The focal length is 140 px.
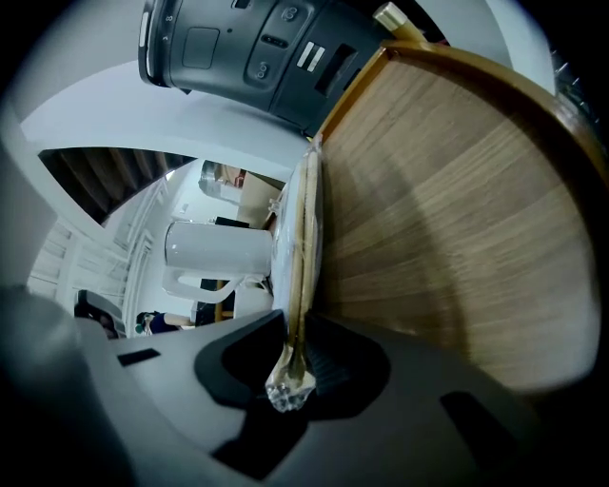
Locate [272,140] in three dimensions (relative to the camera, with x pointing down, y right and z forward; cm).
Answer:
(-52.2, -13.4, 63.2)

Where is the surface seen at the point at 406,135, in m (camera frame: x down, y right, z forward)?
(-0.078, 0.078, 0.075)

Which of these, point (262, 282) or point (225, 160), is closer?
point (262, 282)

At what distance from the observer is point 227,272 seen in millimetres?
318

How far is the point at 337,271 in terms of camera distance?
0.134 metres

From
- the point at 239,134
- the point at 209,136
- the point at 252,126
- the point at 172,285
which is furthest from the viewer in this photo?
the point at 252,126

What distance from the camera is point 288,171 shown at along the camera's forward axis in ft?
2.004

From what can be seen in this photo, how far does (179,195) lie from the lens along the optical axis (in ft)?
9.083

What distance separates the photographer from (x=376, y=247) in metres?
0.098

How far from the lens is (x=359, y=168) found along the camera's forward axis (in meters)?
0.121

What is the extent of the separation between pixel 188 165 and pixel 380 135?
14.177ft

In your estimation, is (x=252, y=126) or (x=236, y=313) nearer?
(x=236, y=313)

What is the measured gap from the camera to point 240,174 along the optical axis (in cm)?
105.4

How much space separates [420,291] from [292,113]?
0.699 meters

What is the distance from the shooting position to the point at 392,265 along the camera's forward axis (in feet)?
0.276

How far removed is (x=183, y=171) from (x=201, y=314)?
13.097ft

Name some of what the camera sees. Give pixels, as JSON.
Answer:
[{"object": "slippers", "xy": [303, 224]}]

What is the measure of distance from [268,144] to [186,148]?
376 mm
